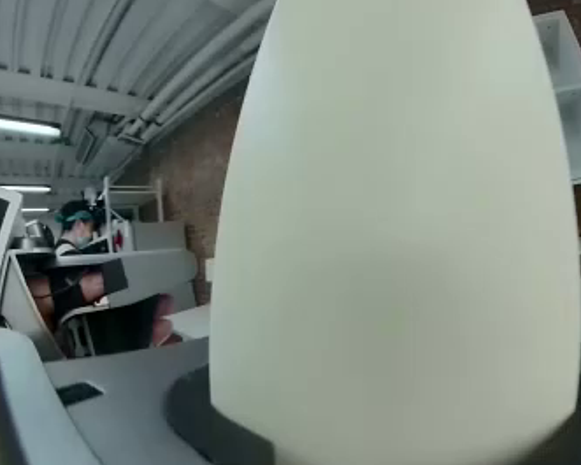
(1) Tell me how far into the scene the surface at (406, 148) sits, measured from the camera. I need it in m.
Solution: Roughly 0.045m.
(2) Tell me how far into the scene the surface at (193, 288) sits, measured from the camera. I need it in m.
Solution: Roughly 2.794m.
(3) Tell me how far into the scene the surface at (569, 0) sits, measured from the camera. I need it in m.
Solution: Roughly 0.497m.
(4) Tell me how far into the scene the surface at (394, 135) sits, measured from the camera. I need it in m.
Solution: Roughly 0.046m.
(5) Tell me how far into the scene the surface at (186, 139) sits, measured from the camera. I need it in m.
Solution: Roughly 2.792m.
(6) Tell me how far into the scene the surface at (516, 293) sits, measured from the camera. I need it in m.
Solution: Roughly 0.033m.
